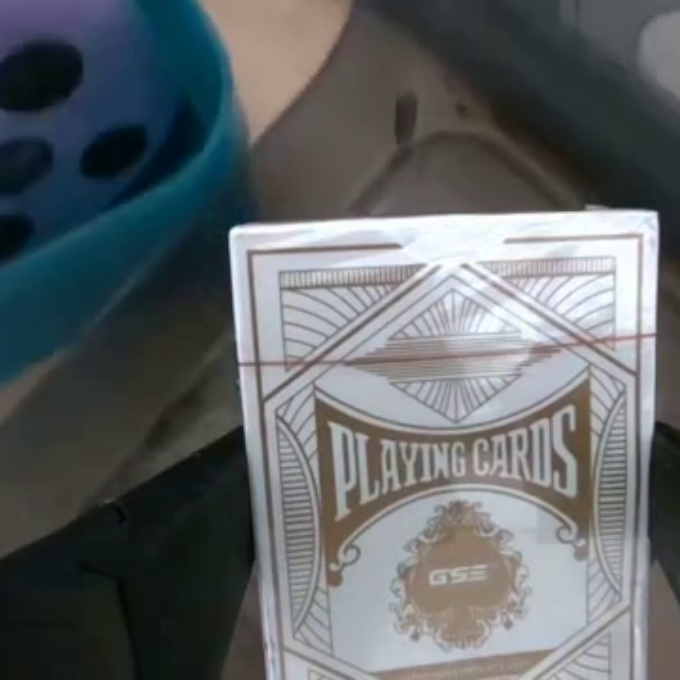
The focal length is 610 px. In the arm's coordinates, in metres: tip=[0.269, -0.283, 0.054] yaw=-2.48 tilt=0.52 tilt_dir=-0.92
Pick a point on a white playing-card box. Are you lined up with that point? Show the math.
White playing-card box: pixel (441, 454)
Going straight down, the gripper lands at: (447, 447)
Error right in the picture: about -0.003 m
Error up in the picture: about 0.000 m
Picture right, in the arm's axes = (cos(yaw), sin(yaw)) = (cos(-2.48), sin(-2.48)) = (-0.789, -0.614)
Picture up, in the arm's axes = (-sin(yaw), cos(yaw)) = (0.614, -0.789)
Move = error right * picture right + error up * picture up = -0.003 * (-0.789, -0.614) + 0.000 * (0.614, -0.789) = (0.002, 0.002) m
Goal = tip + move = (0.269, -0.283) + (0.002, 0.002) = (0.271, -0.281) m
Distance to move = sqrt(0.002^2 + 0.002^2) = 0.003 m
Lined up (within 0.02 m)? 0.003 < 0.02, so yes
